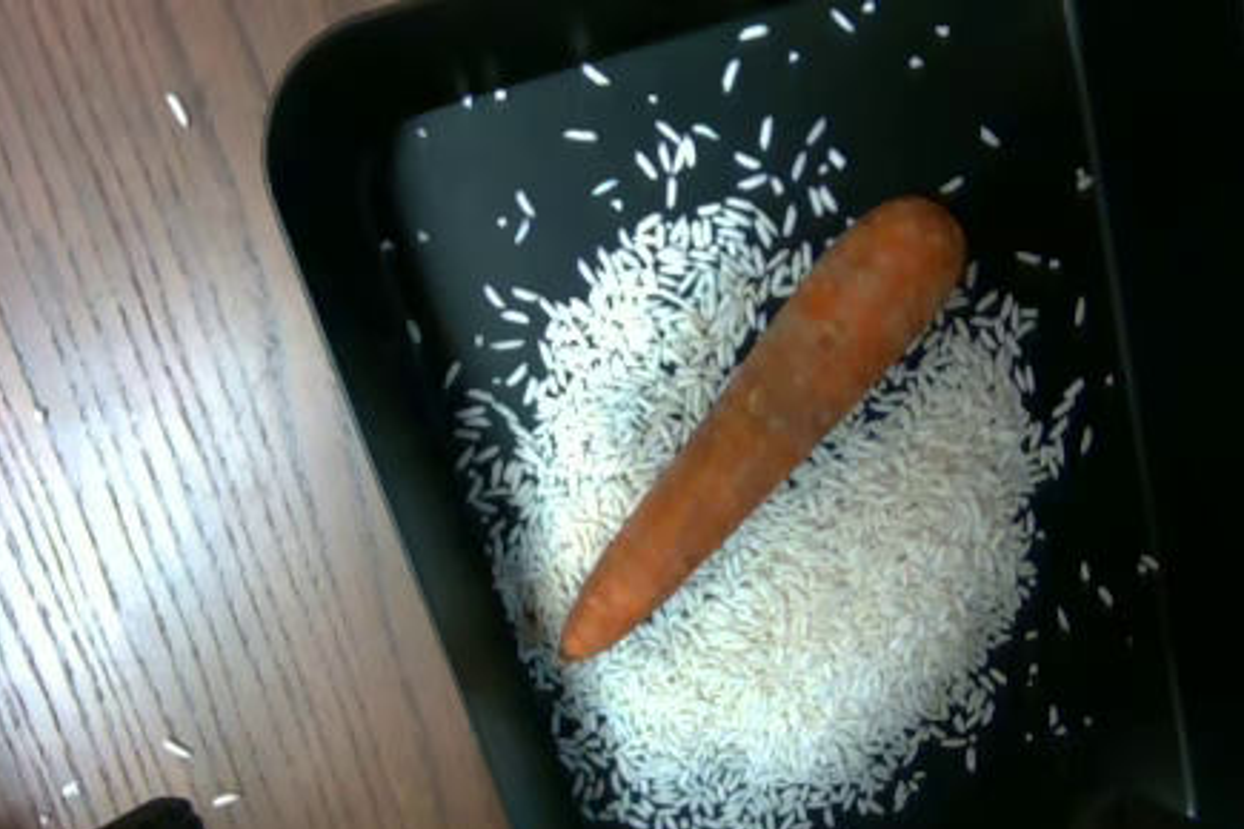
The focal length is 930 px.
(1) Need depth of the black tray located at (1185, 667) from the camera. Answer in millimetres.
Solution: 252 millimetres
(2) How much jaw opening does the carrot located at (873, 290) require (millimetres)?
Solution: 22 millimetres
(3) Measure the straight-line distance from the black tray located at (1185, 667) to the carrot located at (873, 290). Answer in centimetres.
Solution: 14.7 centimetres
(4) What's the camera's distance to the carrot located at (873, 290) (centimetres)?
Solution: 19.3 centimetres
